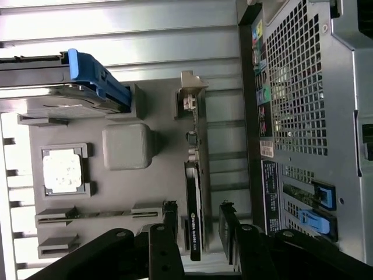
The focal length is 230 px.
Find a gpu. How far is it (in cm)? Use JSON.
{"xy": [195, 201], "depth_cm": 21.0}
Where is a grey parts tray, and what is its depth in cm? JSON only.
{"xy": [157, 187], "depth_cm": 28.3}
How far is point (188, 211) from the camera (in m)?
0.212
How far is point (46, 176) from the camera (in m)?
0.265
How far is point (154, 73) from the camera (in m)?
0.286
